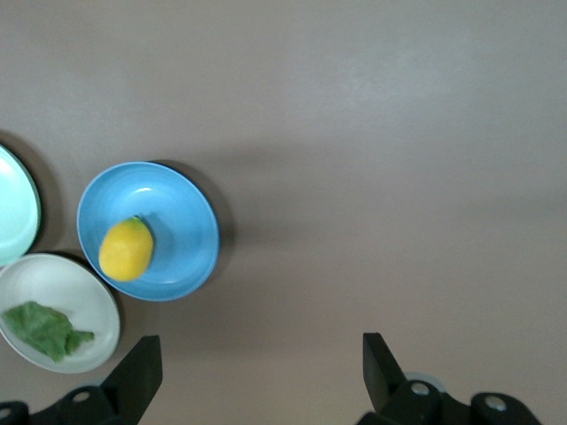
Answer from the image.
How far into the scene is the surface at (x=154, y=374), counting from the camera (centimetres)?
14.2 cm

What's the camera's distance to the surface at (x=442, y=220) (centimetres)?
44.6 cm

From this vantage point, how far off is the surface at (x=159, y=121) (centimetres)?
44.8 cm

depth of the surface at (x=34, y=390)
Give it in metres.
0.590 m

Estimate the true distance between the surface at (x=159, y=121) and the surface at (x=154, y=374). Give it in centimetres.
37.7 cm

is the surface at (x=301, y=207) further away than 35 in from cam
no

